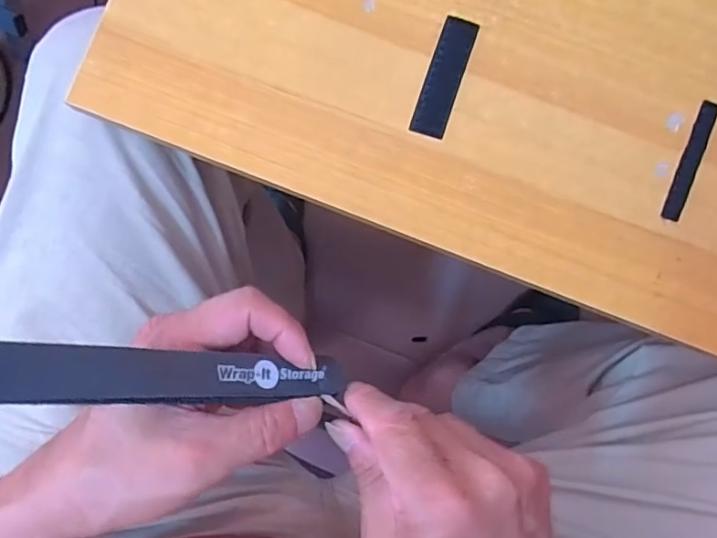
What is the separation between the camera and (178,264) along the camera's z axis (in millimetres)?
343

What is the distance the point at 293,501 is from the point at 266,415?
15.7 cm

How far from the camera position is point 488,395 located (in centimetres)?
58.8

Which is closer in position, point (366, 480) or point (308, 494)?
point (366, 480)

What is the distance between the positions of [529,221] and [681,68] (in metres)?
0.12

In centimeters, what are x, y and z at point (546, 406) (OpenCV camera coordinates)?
(17.4, 12.7, 51.4)

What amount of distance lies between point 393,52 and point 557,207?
4.93 inches

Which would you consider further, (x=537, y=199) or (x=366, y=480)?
(x=537, y=199)

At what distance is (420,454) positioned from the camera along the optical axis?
0.738 ft

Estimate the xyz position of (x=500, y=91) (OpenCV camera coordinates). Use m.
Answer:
(0.079, -0.098, 0.304)

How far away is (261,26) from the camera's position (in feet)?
1.01

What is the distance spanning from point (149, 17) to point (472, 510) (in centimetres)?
29.5

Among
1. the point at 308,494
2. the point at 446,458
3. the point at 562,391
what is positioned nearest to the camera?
the point at 446,458

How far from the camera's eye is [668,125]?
1.004ft

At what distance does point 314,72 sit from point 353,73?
0.02 m

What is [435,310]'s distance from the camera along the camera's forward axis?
0.80 m

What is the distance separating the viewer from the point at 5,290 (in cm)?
32.1

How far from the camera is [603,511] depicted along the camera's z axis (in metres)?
0.36

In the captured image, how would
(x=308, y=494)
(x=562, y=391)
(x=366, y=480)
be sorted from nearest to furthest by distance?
(x=366, y=480), (x=308, y=494), (x=562, y=391)

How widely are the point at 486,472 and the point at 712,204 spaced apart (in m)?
0.20

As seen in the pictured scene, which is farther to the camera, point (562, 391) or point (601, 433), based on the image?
point (562, 391)

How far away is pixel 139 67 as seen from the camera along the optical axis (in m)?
0.30

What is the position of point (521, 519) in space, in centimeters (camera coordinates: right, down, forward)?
(6.8, 10.3, 23.0)
